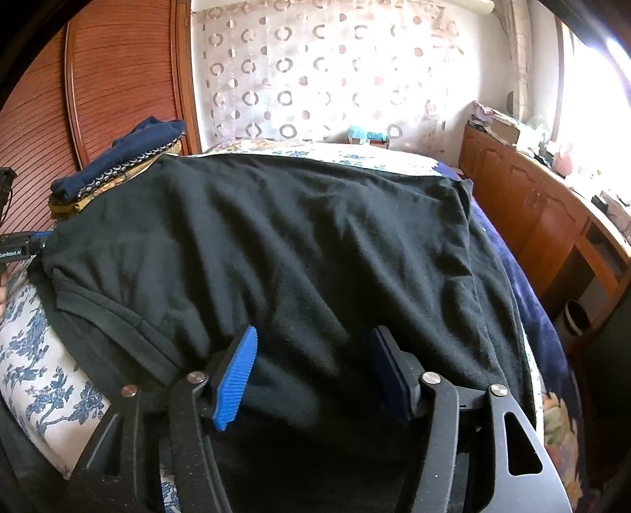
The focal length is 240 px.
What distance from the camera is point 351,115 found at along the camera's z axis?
66.84 inches

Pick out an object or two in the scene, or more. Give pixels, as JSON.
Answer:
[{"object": "ribbed collar", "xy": [103, 308]}, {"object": "wooden cabinet", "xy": [532, 213]}]

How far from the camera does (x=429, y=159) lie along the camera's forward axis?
129.8 centimetres

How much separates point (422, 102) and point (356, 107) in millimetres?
550

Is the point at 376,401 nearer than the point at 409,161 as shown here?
Yes

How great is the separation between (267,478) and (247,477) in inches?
0.43

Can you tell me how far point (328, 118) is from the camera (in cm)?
173.6

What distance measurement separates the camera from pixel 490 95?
1.30 meters

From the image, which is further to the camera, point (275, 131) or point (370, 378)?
point (275, 131)

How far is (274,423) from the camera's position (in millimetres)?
119

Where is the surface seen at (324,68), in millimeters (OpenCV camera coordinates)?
(68, -1547, 1439)

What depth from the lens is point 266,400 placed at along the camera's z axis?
0.13m

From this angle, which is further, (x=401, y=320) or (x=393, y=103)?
(x=393, y=103)

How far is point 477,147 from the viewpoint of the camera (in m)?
1.46

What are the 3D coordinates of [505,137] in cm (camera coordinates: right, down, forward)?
(128.6, -90.0, 112.1)

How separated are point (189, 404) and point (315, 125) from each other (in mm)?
2118

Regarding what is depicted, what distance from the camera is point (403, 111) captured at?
1.60 meters

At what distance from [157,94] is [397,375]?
1309mm
